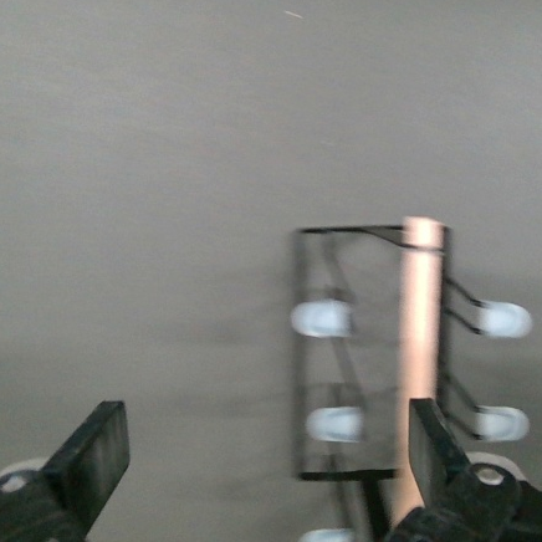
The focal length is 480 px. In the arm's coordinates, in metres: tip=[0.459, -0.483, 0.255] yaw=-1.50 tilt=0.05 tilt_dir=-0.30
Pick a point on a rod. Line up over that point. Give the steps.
Rod: pixel (423, 318)
Spot straight below the gripper: (283, 305)
Offset right in the picture: about 0.079 m
Offset up in the picture: about 0.019 m (measured in the arm's xy plane; from this camera angle, the point appears below the landing spot)
Picture right, in the arm's axes = (cos(yaw), sin(yaw)) = (cos(-1.50), sin(-1.50)) = (0.071, -0.997)
Picture up, in the arm's axes = (-sin(yaw), cos(yaw)) = (0.997, 0.071)
Move = offset right * picture right + offset up * picture up = 0.079 * (0.071, -0.997) + 0.019 * (0.997, 0.071) = (0.025, -0.077) m
Goal = tip + move = (0.459, -0.483) + (0.025, -0.077) = (0.484, -0.560) m
Length of the move = sqrt(0.025^2 + (-0.077)^2) = 0.081 m
Lined up already (within 0.02 m)? 0.081 >= 0.02, so no
